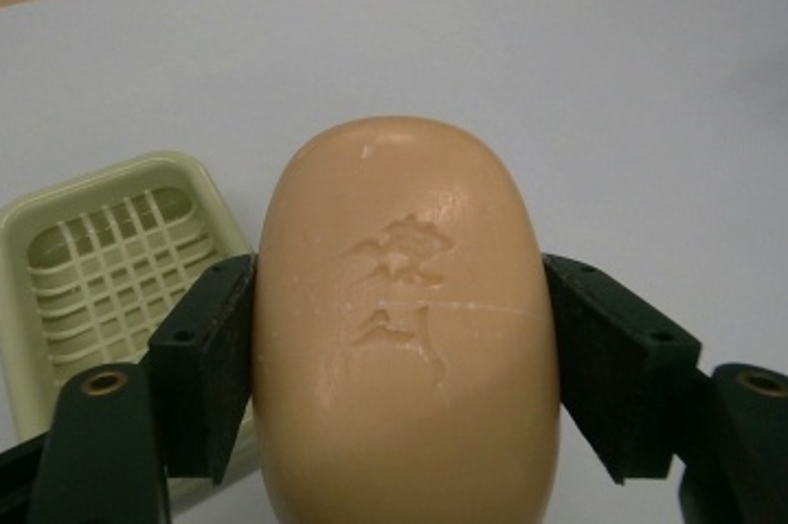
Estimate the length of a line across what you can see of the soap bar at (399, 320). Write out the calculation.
Actual size ≈ 5.1 cm
Endpoints: (255, 320), (552, 320)
Apparent size = 552 − 255 = 297 px
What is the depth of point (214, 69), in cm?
27.2
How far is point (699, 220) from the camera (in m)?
0.229
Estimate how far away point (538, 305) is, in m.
0.082
